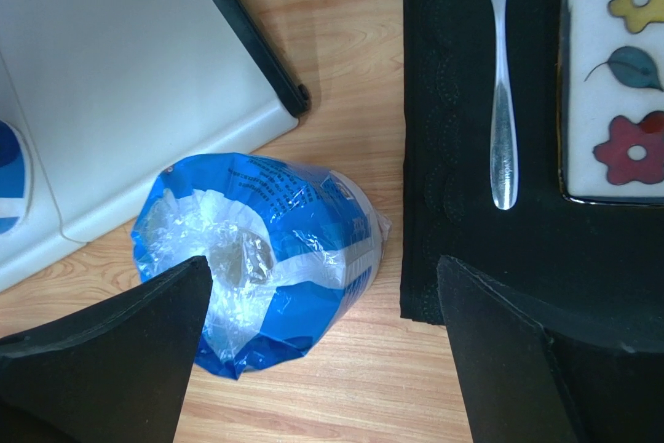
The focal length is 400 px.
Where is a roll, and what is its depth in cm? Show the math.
Pixel: (286, 240)
Edges: (200, 154), (320, 338)
Size in pixels = sqrt((320 - 200)^2 + (338 - 154)^2) = 220 px
True size ≈ 10.3 cm
Depth = focal length * true size / size in pixels = 400 * 10.3 / 220 = 18.7 cm
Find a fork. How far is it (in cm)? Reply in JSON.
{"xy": [501, 111], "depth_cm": 24.1}
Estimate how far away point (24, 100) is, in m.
0.351
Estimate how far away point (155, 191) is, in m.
0.190
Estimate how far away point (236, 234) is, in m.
0.186
